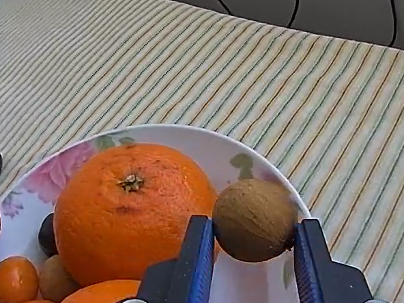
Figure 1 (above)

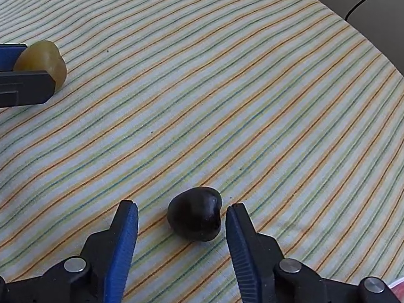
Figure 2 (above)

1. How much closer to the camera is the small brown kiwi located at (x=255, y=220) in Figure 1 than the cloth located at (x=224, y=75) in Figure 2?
64 millimeters
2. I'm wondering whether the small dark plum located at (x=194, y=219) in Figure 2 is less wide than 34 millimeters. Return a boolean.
true
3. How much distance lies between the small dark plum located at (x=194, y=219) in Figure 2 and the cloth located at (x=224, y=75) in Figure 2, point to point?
96 millimeters
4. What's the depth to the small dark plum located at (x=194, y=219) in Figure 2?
119 millimeters
